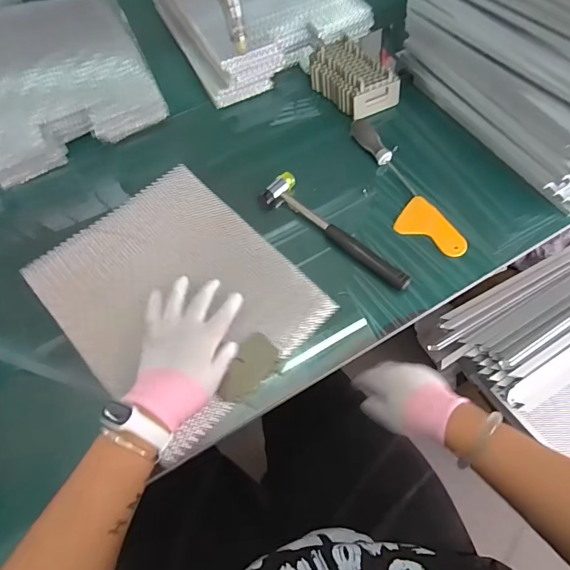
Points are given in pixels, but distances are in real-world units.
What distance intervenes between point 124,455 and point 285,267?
292mm

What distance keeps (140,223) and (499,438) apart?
530mm

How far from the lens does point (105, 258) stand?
0.54 meters

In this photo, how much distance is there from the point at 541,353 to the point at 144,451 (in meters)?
0.62

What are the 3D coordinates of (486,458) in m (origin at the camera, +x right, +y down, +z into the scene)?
(0.218, 0.187, 0.421)

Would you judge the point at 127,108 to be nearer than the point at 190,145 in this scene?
Yes

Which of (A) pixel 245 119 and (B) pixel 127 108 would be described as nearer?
(B) pixel 127 108

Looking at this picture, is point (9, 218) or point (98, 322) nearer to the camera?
point (98, 322)

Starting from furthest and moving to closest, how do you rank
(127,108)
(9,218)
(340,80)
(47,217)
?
(47,217) → (9,218) → (340,80) → (127,108)

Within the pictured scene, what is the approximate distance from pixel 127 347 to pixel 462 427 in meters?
0.41

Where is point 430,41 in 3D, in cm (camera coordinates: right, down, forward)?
(21.7, -36.2, 58.0)

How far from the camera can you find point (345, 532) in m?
0.37

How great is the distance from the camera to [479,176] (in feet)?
2.13

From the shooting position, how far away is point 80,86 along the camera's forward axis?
58.3cm

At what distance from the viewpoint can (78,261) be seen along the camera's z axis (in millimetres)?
535

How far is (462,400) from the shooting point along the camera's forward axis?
46.4 cm

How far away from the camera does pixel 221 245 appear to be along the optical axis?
1.850ft

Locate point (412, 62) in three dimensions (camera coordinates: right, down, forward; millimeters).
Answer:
(211, -368, 645)

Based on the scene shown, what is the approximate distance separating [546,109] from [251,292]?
44.0 centimetres

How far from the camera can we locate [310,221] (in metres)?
0.56

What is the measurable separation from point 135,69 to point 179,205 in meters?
0.21

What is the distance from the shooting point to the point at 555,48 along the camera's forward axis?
0.46 metres

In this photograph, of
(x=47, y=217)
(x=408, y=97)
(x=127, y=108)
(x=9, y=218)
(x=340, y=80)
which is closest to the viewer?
(x=127, y=108)
